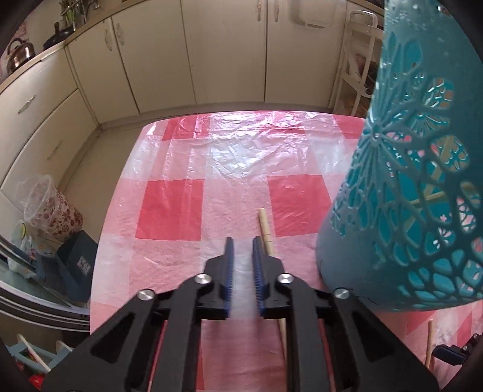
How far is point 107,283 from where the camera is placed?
106mm

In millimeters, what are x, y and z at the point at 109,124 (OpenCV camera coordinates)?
(-881, -487, 960)

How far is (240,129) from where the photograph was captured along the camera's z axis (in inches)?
7.97

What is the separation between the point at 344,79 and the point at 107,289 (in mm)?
1033

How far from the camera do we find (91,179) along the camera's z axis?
756mm

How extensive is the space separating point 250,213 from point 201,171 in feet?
0.201

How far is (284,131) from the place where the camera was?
0.201 metres

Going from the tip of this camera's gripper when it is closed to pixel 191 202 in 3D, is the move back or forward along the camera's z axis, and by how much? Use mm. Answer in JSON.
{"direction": "forward", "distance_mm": 20}

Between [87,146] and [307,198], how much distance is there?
132.5cm

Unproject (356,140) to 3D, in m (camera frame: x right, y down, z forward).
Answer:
(0.148, -0.071, 0.196)

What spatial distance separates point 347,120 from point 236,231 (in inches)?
8.70

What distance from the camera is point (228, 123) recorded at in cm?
20.9

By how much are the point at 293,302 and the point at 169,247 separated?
3.88 inches

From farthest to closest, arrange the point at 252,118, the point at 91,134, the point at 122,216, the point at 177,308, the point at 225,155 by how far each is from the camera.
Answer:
the point at 91,134
the point at 252,118
the point at 225,155
the point at 122,216
the point at 177,308

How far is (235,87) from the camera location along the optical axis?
2.715 ft

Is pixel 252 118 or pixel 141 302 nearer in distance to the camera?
pixel 141 302

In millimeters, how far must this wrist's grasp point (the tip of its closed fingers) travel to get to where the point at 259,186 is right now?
55

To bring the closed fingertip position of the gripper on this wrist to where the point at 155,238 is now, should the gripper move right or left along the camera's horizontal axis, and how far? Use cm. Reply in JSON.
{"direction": "left", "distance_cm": 6.5}

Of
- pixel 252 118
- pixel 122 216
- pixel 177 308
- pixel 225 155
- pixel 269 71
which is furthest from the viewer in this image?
pixel 269 71

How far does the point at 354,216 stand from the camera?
0.062 metres

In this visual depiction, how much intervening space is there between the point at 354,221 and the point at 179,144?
0.180 metres

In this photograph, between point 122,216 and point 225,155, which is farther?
point 225,155

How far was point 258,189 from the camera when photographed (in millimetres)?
158

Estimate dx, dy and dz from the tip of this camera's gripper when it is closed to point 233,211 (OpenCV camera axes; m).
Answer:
(-0.005, -0.022, 0.016)

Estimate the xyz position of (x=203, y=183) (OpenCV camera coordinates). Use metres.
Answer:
(-0.032, -0.011, 0.161)

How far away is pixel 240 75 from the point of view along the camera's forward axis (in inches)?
30.34

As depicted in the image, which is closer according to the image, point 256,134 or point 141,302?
point 141,302
